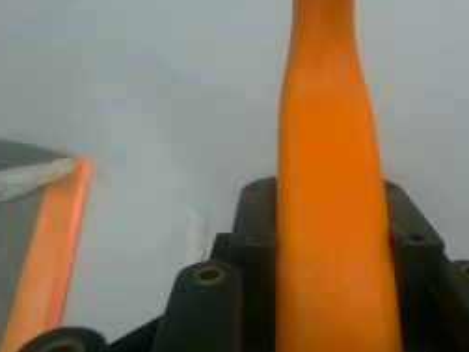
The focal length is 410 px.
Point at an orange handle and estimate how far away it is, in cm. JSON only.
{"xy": [339, 330], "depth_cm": 7.2}
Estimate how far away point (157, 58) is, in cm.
22.6
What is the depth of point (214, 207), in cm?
17.2
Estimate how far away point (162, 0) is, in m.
0.252
